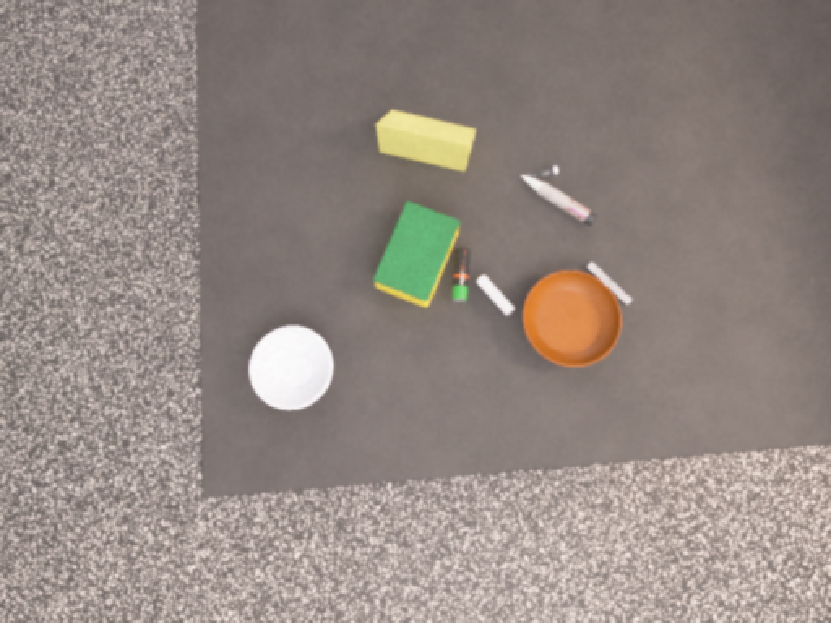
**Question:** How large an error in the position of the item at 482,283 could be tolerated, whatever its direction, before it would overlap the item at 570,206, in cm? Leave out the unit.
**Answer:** 13.1

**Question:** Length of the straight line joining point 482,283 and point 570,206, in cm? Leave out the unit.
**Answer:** 15.0

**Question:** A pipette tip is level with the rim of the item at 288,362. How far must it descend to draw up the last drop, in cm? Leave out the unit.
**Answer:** 2.9

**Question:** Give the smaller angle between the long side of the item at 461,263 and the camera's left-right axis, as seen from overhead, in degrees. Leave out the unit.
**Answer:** 85

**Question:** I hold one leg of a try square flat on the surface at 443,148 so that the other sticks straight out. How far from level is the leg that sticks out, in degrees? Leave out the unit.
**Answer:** 2

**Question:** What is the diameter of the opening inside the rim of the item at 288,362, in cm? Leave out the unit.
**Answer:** 9.0

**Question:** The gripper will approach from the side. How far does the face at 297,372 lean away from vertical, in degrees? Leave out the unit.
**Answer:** 90

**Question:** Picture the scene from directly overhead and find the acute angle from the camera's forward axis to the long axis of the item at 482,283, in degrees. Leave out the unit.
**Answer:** 37

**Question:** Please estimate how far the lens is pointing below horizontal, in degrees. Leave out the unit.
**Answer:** 79

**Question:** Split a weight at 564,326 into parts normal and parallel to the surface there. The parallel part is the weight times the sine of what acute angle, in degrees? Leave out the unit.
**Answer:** 0

